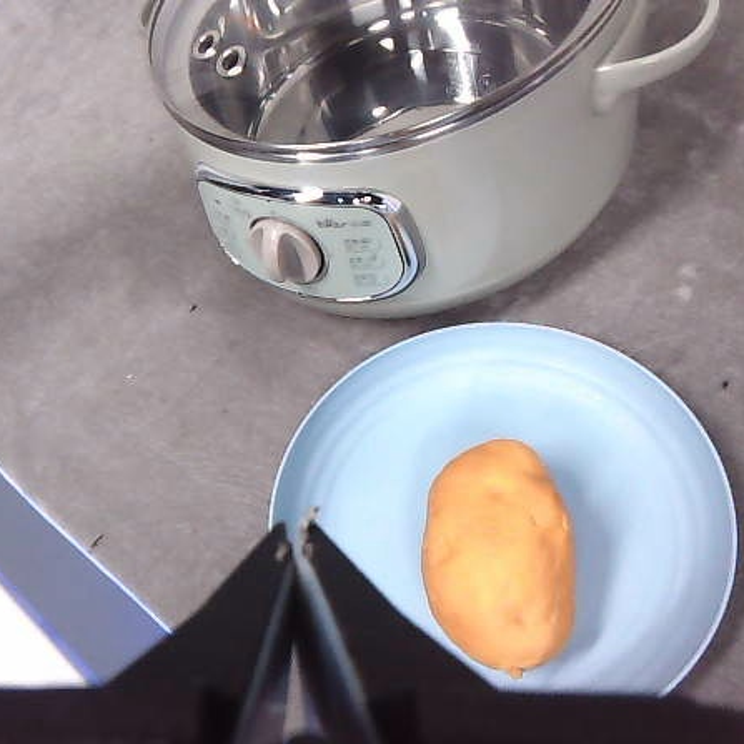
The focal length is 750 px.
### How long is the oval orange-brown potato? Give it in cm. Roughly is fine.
9 centimetres

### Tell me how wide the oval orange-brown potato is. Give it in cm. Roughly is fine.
6 centimetres

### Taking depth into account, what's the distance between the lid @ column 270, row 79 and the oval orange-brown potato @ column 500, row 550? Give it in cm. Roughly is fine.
31 centimetres

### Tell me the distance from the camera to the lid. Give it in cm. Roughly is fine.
45 centimetres

